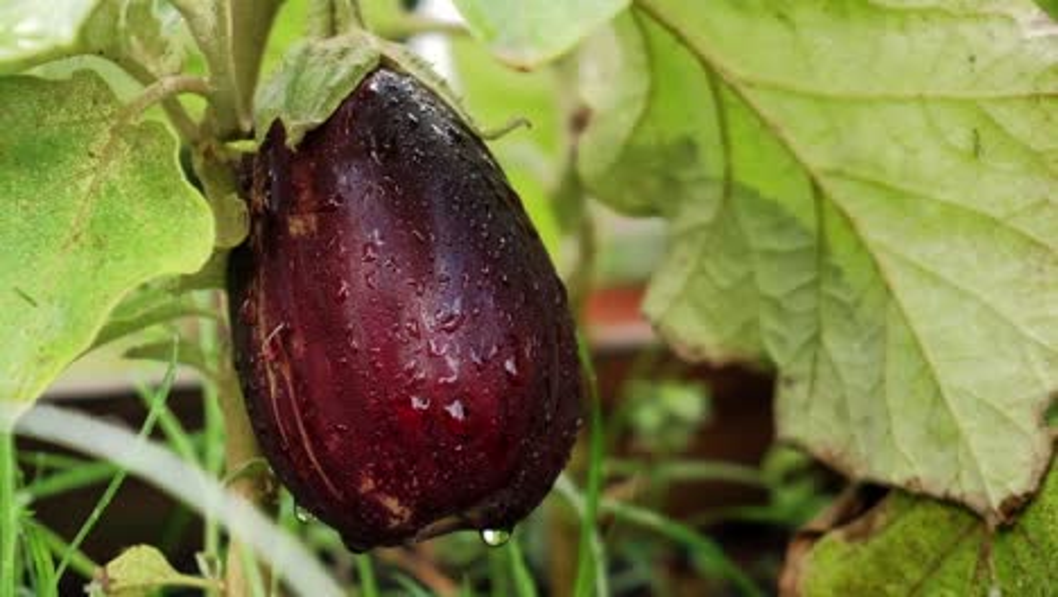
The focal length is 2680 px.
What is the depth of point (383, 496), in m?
0.750
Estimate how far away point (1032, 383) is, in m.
0.854
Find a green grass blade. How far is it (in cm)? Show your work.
Location: (123, 473)
Edge pixels: (59, 575), (175, 344)
Apparent size = sqrt((175 - 59)^2 + (575 - 344)^2) = 258 px
Actual size ≈ 8.0 cm
Distance from the camera = focal length * actual size / apparent size = 2680 * 8.0 / 258 = 83.1 cm
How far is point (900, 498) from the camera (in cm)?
90.2
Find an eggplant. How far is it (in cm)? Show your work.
Location: (401, 326)
Edge pixels: (351, 96), (451, 530)
Apparent size = sqrt((451 - 351)^2 + (530 - 96)^2) = 445 px
Actual size ≈ 12.5 cm
Distance from the camera = focal length * actual size / apparent size = 2680 * 12.5 / 445 = 75.3 cm
